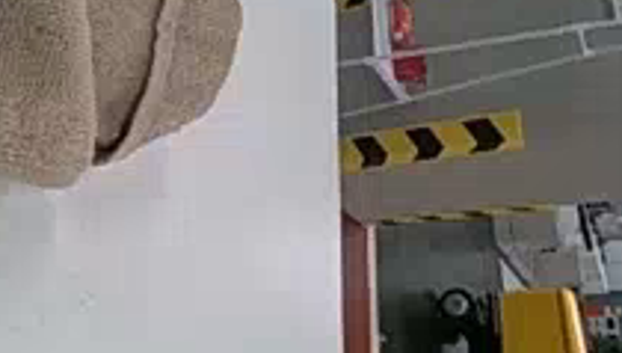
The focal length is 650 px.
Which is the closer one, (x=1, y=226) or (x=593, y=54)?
(x=1, y=226)

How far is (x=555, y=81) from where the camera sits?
207.3 centimetres

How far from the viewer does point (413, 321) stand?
3669 mm

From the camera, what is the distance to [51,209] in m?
0.259

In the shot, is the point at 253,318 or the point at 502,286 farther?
the point at 502,286

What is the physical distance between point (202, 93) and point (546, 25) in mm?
2016

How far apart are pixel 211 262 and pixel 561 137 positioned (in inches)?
76.09

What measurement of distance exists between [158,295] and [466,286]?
190.23 inches

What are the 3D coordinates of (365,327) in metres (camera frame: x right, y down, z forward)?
(0.222, 0.652, 2.944)

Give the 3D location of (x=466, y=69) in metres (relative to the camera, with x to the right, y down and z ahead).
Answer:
(0.497, -0.353, 2.187)

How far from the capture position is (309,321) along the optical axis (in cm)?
47.1

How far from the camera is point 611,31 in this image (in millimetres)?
2057

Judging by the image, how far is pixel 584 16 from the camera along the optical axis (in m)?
2.113

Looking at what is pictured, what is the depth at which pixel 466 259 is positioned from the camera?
200.71 inches

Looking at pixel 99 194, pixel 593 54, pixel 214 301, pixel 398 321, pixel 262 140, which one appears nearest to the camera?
pixel 99 194

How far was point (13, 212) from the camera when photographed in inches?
9.49

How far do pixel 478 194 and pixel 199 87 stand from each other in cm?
237.0

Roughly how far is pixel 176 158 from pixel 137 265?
6.9 cm

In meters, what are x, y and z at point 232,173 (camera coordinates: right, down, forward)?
(-0.050, -0.002, 0.404)

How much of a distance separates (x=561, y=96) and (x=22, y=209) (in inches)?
79.48

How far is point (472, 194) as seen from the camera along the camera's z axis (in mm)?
2616

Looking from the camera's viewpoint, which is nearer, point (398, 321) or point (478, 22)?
point (478, 22)

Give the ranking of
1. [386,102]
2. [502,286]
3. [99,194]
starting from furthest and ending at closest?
[502,286] > [386,102] > [99,194]
